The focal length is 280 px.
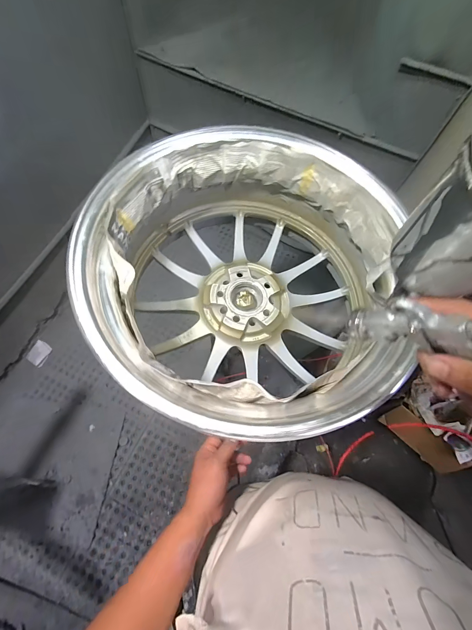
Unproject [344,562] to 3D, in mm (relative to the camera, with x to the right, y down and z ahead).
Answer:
(99, 224, 262)

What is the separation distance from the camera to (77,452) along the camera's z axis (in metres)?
1.34

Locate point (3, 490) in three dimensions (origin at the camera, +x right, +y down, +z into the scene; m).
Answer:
(-0.952, 0.716, 1.191)

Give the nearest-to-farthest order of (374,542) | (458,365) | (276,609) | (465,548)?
(458,365)
(276,609)
(374,542)
(465,548)

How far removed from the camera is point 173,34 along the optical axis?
3.937 feet

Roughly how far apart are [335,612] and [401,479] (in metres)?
1.48

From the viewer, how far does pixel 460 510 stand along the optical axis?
1.29 m

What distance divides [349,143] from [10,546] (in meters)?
2.09

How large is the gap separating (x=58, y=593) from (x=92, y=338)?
1.40m

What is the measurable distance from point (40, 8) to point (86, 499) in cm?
169.6

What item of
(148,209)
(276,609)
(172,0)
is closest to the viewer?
(276,609)

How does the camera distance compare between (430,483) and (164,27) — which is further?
(430,483)

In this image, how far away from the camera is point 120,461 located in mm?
1311

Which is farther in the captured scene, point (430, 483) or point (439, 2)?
point (430, 483)

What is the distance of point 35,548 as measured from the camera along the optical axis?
117.5cm

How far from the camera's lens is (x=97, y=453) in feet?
4.34

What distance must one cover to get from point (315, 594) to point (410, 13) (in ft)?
4.34

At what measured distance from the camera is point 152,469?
1.30 m

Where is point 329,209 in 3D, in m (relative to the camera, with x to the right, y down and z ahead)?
(0.175, -0.198, 0.517)

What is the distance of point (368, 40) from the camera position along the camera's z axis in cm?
94.0

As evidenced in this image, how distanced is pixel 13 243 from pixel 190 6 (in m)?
1.26

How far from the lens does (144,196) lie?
445 mm

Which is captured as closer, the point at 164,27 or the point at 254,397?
the point at 254,397
